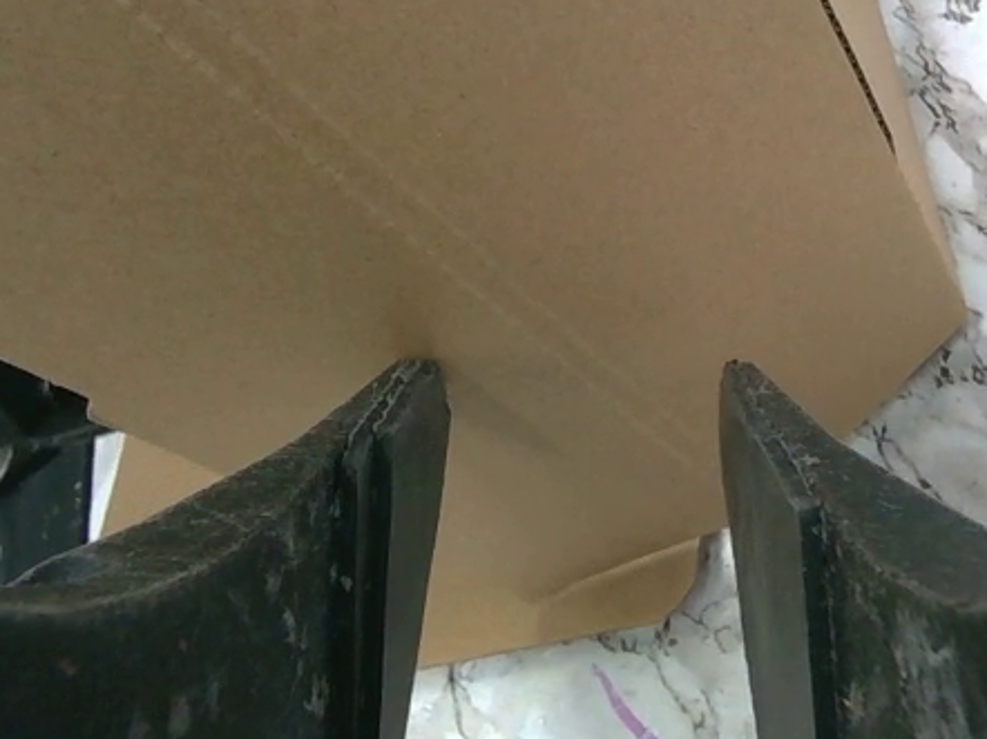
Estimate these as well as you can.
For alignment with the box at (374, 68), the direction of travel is left.
